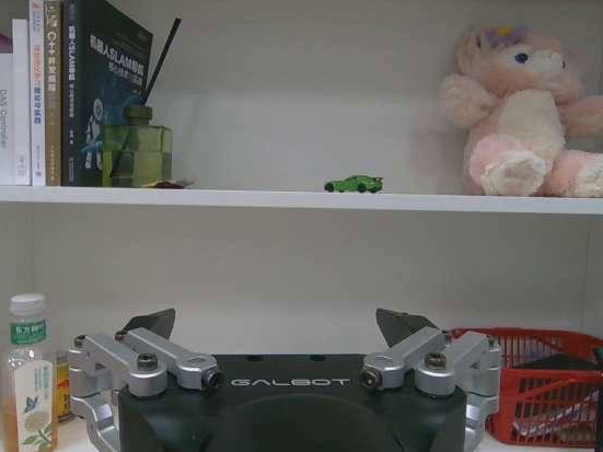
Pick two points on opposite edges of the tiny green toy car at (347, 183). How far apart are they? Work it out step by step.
Actual size ~ 7.8 cm
Edge pixels: (326, 183), (382, 184)
Apparent size = sqrt((382 - 326)**2 + (184 - 183)**2) = 56 px
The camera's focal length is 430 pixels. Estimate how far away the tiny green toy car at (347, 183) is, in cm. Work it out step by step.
Depth = focal length * actual size / apparent size = 430 * 7.8 / 56 = 59.9 cm
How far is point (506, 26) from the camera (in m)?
0.668
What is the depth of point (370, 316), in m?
0.754
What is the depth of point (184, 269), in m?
0.752
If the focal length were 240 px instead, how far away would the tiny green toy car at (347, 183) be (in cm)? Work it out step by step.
Depth = focal length * actual size / apparent size = 240 * 7.8 / 56 = 33.4 cm
